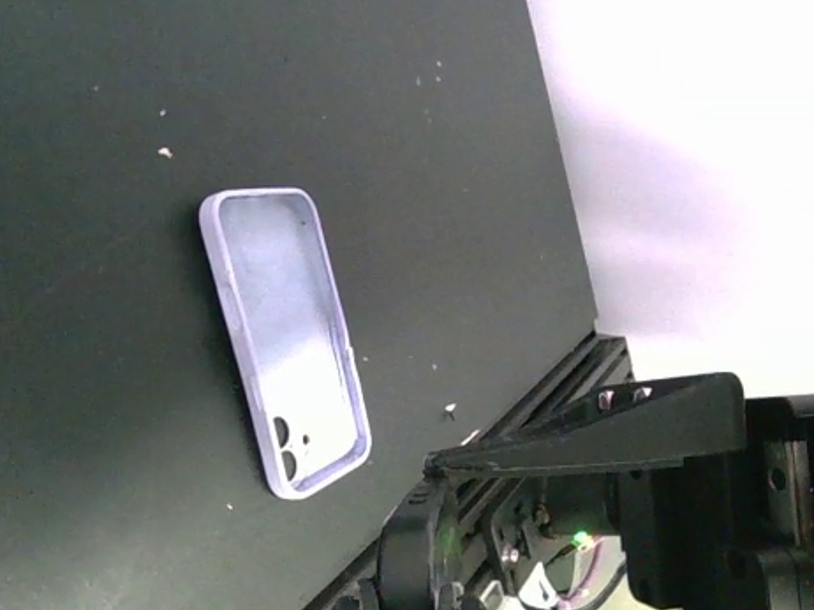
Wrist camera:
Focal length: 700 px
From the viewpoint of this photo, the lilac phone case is 13.9 in away.
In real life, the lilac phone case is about 6.0 in long.
